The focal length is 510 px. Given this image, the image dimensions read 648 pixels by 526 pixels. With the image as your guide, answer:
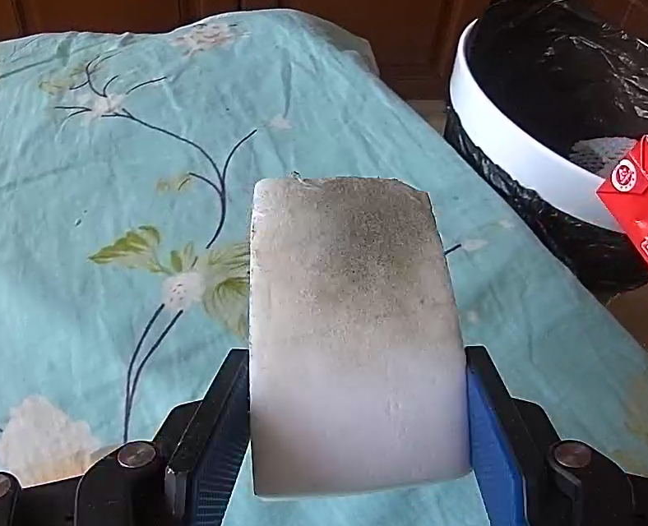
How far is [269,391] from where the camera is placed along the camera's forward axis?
0.101 meters

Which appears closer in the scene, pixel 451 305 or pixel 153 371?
pixel 451 305

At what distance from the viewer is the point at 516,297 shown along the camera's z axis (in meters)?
0.211

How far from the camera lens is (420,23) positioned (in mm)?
840

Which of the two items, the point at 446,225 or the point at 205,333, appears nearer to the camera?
the point at 205,333

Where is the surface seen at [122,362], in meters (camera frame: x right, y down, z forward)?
(-0.079, 0.040, 0.186)

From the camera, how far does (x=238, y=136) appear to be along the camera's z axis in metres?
0.265

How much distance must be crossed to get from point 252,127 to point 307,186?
6.20 inches

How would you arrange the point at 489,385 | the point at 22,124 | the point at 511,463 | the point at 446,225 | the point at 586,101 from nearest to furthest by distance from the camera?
the point at 511,463, the point at 489,385, the point at 446,225, the point at 22,124, the point at 586,101

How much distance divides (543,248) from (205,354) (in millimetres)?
162

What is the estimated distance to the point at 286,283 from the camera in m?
0.112

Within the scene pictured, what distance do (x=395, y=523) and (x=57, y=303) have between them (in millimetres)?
161

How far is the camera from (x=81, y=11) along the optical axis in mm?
705

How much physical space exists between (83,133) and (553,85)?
0.349 meters

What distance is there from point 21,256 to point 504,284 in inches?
8.80

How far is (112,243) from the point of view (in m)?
0.220

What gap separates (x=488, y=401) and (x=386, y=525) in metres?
0.087

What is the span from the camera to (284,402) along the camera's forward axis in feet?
0.329

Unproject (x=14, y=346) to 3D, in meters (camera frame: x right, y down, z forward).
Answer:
(-0.132, 0.037, 0.186)

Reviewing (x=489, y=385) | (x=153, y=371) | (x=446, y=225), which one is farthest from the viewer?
(x=446, y=225)

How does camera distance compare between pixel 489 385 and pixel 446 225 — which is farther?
pixel 446 225

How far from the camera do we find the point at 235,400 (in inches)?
3.91

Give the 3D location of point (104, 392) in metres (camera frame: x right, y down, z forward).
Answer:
(-0.085, 0.051, 0.179)
